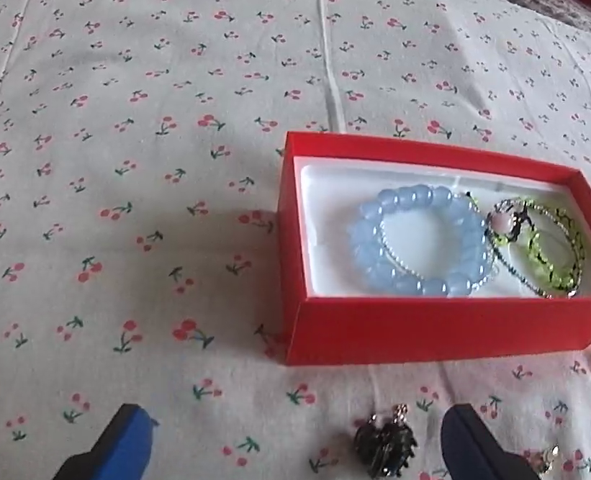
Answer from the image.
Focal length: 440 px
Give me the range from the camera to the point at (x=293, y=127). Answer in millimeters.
285 mm
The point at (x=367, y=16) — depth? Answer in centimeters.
37.3 cm
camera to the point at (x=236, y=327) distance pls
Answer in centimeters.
19.3 cm
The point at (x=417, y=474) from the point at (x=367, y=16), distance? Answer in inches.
14.6 in
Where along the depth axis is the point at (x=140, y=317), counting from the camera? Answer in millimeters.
190 mm
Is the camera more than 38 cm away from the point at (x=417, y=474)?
No
